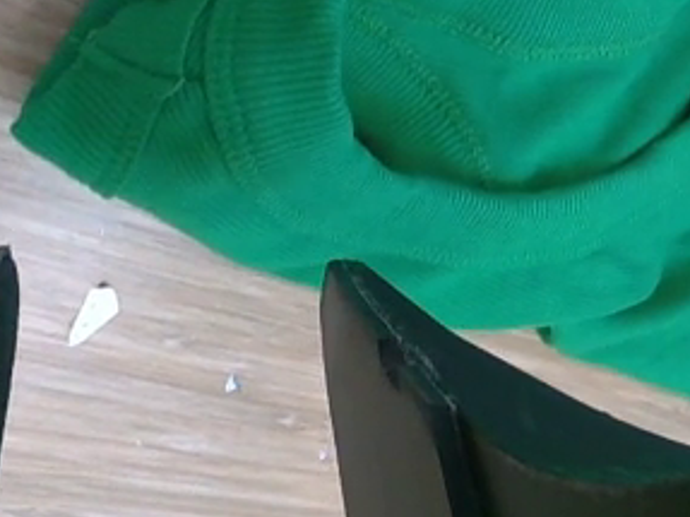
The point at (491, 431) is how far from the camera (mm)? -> Depth: 85 mm.
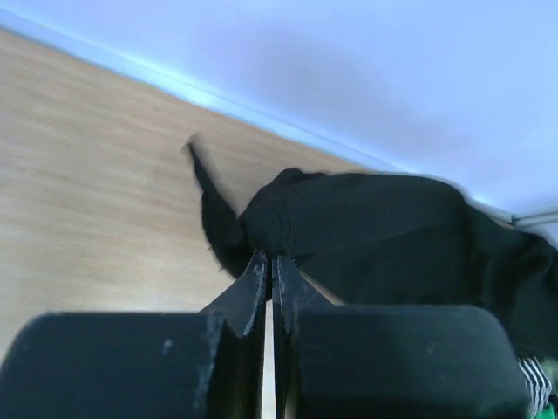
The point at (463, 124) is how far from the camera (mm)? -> Depth: 522 mm.
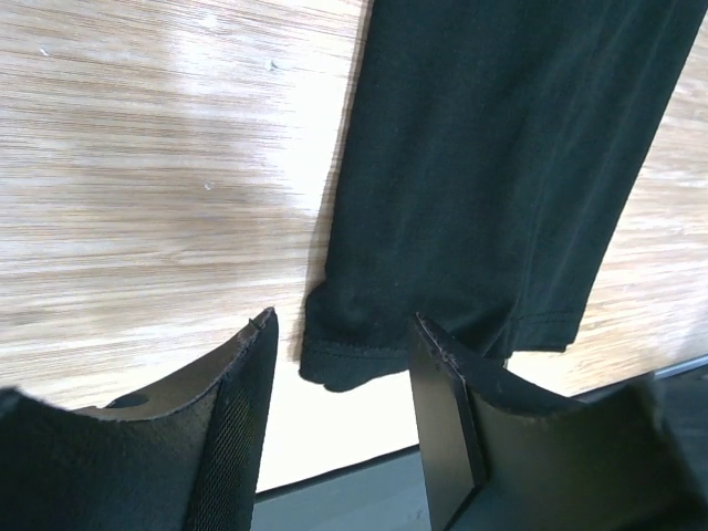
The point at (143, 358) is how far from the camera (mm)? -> Depth: 158 mm.
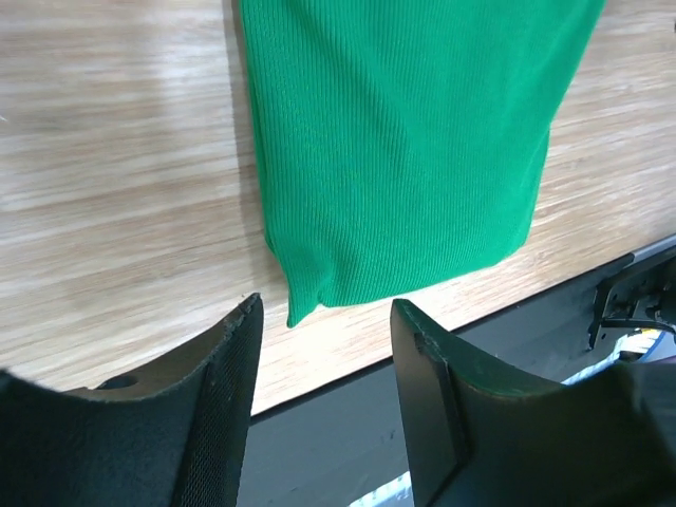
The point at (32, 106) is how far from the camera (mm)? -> Depth: 124 mm.
